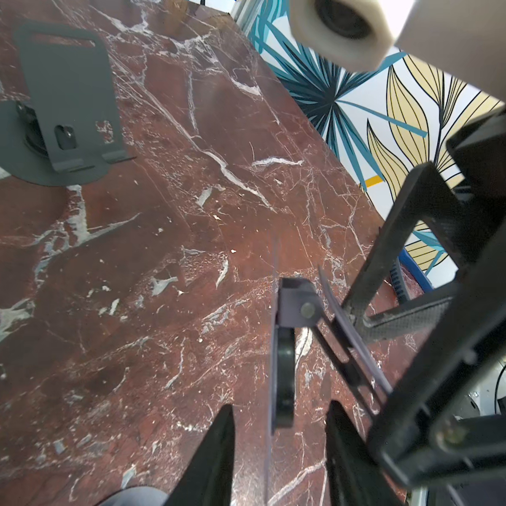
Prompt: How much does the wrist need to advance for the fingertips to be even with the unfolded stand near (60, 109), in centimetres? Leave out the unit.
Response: 15.1

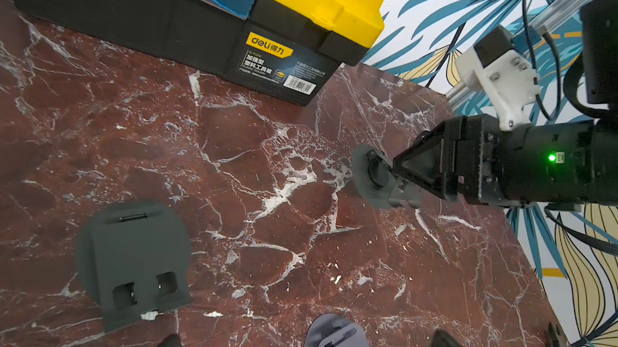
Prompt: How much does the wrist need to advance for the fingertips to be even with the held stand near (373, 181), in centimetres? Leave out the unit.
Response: 26.7

